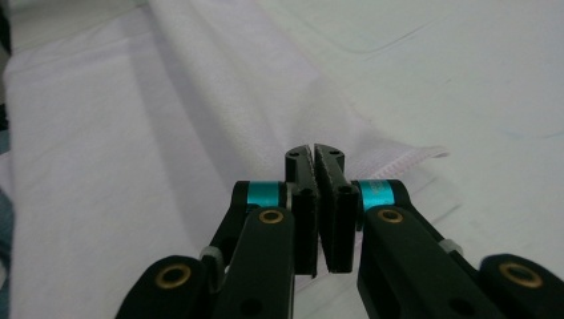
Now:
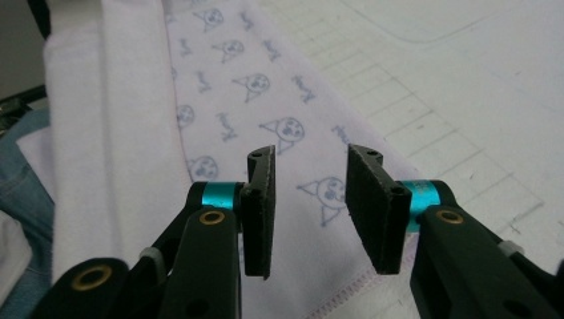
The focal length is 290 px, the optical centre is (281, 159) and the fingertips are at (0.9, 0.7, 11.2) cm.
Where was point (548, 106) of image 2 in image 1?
[473, 112]
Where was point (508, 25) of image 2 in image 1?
[443, 34]
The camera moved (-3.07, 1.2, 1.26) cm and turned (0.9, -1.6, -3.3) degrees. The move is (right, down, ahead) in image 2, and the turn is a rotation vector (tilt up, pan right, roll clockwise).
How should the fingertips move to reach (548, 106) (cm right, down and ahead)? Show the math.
Match in image 1: (473, 112)
Lens distortion: small
With the camera's turn undone = (473, 112) rotated by (-0.9, 1.6, 3.3) degrees = (487, 127)
Shift in x = 487 - 548 = -61 px
Pixels from centre = 487 - 281 = 206 px
Depth = (focal length · move right - pixels from centre · move ahead) / shift = (290 · (-3.07) - 206 · 1.26) / (-61) = (-890.3 - 259.56) / (-61) = -1149.86 / (-61) = 18.9 cm
Right of the camera ≈ 17.6 cm
Down from the camera ≈ -3.4 cm
Offset = (right, down, depth) - fingertips = (17.6, -3.4, 18.9) - (0.9, 0.7, 11.2) = (16.7, -4.1, 7.7) cm
Between the fingers? no
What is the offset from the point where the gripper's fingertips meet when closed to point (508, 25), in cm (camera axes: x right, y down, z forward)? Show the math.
Match in image 1: (443, 34)
Lens distortion: small
With the camera's turn undone = (443, 34) rotated by (-0.9, 1.6, 3.3) degrees = (460, 47)
Shift in x = 460 - 508 = -48 px
Pixels from centre = 460 - 281 = 179 px
Depth = (focal length · move right - pixels from centre · move ahead) / shift = (290 · (-3.07) - 179 · 1.26) / (-48) = (-890.3 - 225.54) / (-48) = -1115.84 / (-48) = 23.2 cm
Right of the camera ≈ 18.3 cm
Down from the camera ≈ -10.8 cm
Offset = (right, down, depth) - fingertips = (18.3, -10.8, 23.2) - (0.9, 0.7, 11.2) = (17.4, -11.5, 12.0) cm
Between the fingers? no
